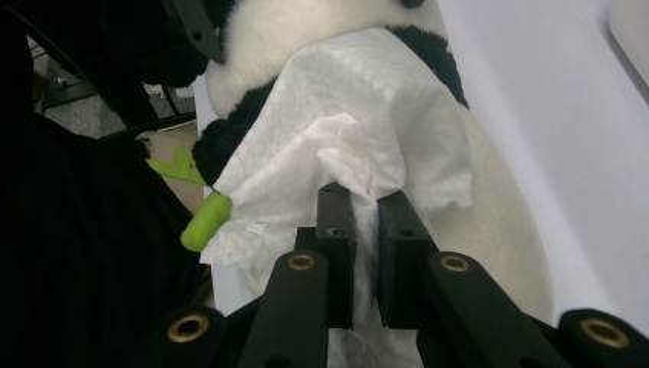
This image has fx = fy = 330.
Operator: how far away is the spot at x=622, y=75 from the limp wet wipe at x=360, y=146
Report lengths in millimeters. Tell me briefly.
Robot: Straight line: 258mm.
Operator: At what distance from the camera does the spot at x=622, y=75 appear? Report lengths in millimeters. Tell me briefly.
Robot: The camera is 239mm from the spot at x=622, y=75.
Operator: In this picture, how far from the camera is the limp wet wipe at x=360, y=146? Report lengths in millimeters. Tell me briefly.
Robot: Roughly 97mm.
Operator: Taking depth into account, what's the distance between the spot at x=617, y=85 and the spot at x=478, y=118? Report lengths in millimeters. Tell me briefly.
Robot: About 101mm, straight-line.
Operator: How far into the scene is the spot at x=478, y=118, counting from the camera? Report lengths in millimeters. Tell me briefly.
Robot: 241mm.
